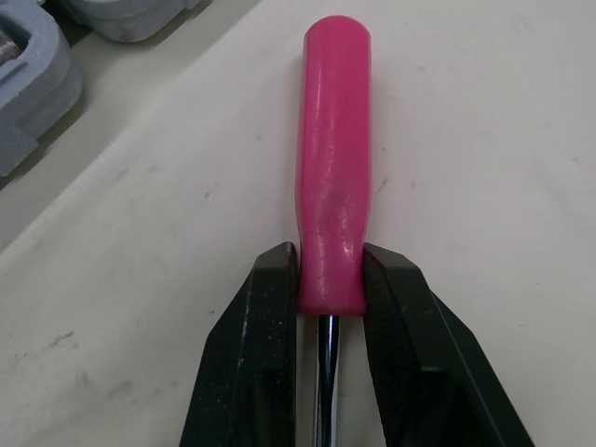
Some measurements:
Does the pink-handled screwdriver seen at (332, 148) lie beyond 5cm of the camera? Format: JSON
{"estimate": true}
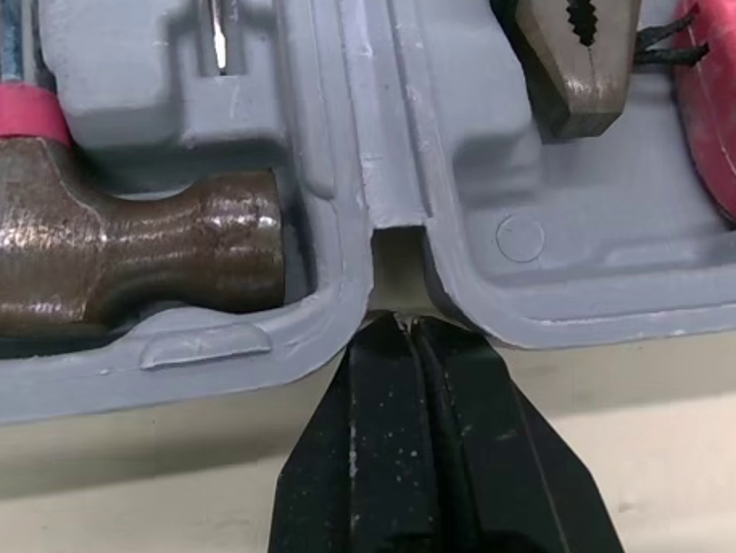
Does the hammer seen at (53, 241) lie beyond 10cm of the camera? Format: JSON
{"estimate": false}
